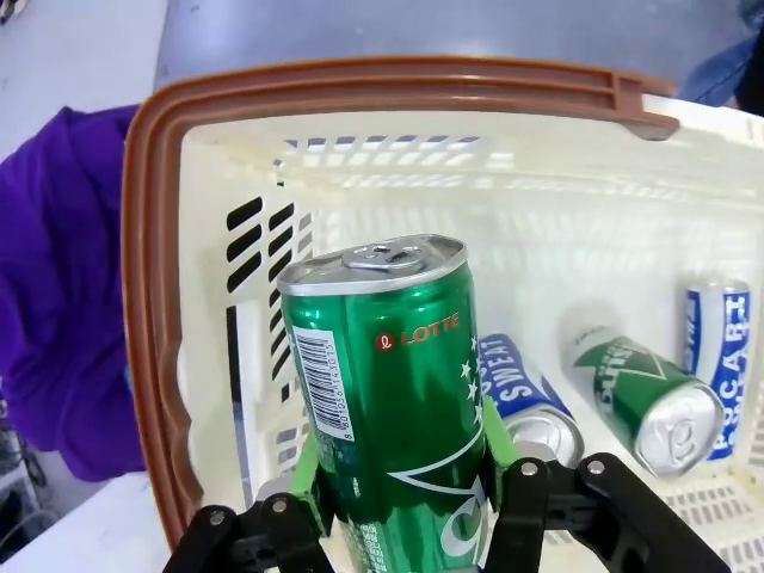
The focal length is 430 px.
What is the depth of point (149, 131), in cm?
10.5
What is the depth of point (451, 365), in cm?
10.1
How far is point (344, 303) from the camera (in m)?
0.093
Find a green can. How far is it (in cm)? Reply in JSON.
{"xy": [380, 313], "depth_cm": 9.2}
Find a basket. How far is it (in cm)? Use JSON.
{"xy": [585, 188], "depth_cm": 27.1}
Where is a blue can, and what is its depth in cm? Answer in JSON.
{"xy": [534, 414], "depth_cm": 17.7}
